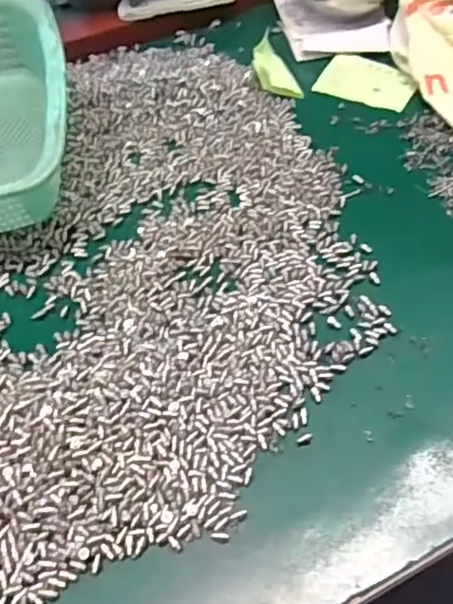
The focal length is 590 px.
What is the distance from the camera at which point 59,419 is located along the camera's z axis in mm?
374

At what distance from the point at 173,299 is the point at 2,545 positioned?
0.196m

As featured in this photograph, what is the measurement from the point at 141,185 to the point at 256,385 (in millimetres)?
233

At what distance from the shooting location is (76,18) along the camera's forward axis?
2.430 feet

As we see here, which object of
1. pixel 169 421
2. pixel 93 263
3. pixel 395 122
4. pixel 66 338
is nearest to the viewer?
pixel 169 421

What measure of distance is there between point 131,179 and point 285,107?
6.47 inches

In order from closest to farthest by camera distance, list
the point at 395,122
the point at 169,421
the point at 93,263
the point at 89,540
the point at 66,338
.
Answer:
the point at 89,540, the point at 169,421, the point at 66,338, the point at 93,263, the point at 395,122

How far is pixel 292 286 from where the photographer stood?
0.435m

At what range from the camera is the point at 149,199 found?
1.698ft

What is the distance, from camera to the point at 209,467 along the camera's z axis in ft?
1.149

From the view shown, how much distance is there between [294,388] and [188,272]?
0.436 feet

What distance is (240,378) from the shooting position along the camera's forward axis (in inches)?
15.19

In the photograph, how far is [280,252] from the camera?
0.459 metres

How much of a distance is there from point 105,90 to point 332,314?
32.4 centimetres

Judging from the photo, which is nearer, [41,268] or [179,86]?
[41,268]

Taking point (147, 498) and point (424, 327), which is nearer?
point (147, 498)

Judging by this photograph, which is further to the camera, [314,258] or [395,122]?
[395,122]

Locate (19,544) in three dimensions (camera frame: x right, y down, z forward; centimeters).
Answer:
(-11.7, 13.7, 33.3)

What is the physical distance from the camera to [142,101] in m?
0.580

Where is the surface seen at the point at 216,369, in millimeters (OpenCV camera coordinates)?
(-7, 45, 391)

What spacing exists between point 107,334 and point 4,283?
0.352 ft

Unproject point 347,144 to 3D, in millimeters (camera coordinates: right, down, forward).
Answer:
(109, -140, 538)

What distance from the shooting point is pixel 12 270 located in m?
0.478
